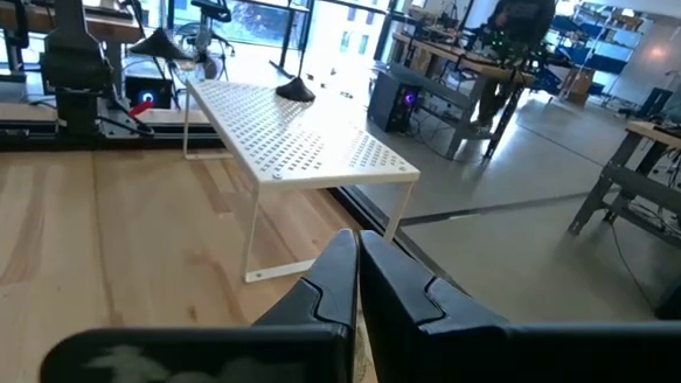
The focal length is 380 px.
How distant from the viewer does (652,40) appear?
4.493 meters

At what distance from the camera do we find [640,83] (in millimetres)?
4615

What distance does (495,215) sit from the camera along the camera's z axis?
2708mm

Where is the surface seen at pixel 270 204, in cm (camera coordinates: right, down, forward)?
(-10.8, 2.0, 58.3)

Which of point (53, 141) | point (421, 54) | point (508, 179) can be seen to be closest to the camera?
point (53, 141)

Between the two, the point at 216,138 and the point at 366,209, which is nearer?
the point at 366,209

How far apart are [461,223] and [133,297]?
233.5cm

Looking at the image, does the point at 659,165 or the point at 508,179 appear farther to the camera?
the point at 508,179

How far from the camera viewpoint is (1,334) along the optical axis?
0.310 metres

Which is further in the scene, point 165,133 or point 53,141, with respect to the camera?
point 165,133

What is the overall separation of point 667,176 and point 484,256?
64.68 inches

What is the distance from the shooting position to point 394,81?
3.560 m

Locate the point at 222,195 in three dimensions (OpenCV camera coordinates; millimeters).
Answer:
(-180, 6, 573)

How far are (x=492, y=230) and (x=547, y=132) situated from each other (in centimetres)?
306.6

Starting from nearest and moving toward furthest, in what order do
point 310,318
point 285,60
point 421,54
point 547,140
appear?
1. point 310,318
2. point 421,54
3. point 285,60
4. point 547,140

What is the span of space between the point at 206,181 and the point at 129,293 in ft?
0.818

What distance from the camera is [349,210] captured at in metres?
0.622

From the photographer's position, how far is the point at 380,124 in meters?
3.749

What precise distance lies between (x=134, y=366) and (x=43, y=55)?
2.117 ft

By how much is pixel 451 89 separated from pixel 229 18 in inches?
99.01

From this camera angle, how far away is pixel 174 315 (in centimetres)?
37.1

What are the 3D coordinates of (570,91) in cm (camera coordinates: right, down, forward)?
(286.0, -124.5, 477.2)

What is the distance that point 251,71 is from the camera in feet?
12.384
